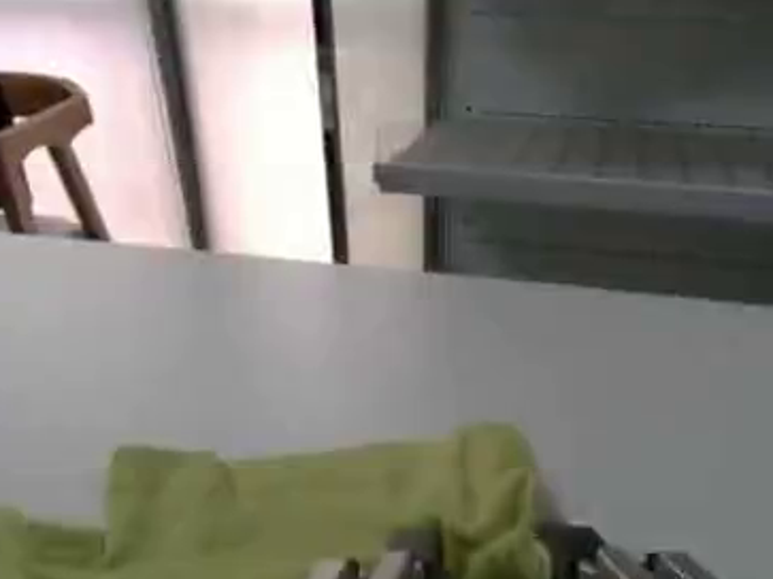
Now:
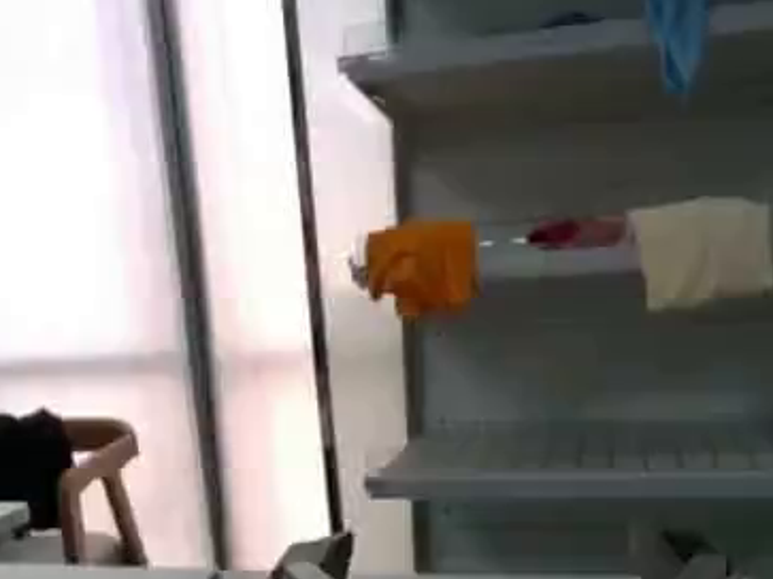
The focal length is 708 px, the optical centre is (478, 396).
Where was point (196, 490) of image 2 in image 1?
[170, 177]
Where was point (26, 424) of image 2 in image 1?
out of view
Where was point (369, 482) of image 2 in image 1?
[379, 176]
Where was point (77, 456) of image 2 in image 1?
[15, 119]
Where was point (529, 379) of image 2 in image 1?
[584, 60]
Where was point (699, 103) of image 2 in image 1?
out of view
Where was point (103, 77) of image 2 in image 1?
out of view
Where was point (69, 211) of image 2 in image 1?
out of view
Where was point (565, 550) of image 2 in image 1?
[598, 279]
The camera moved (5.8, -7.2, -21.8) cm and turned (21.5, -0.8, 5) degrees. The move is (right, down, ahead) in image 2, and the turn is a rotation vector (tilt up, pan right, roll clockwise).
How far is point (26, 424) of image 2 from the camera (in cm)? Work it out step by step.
Same point in image 1: out of view, so can't triangulate
Depth ≈ 184.4 cm
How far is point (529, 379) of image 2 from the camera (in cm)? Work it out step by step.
Same point in image 1: (584, 60)
Lens distortion: small
Without the rotation = (584, 60) rotated by (-21.5, 0.8, -5) degrees = (568, 340)
Disparity in x = 568 - 529 = 39 px
Pixels from centre = 568 - 478 = 90 px
Depth = (focal length × move right - pixels from centre × move ahead) / disparity = (708 × 5.8 - 90 × (-21.8)) / 39 = (4106.4 - (-1962)) / 39 = 6068.4 / 39 = 155.6 cm
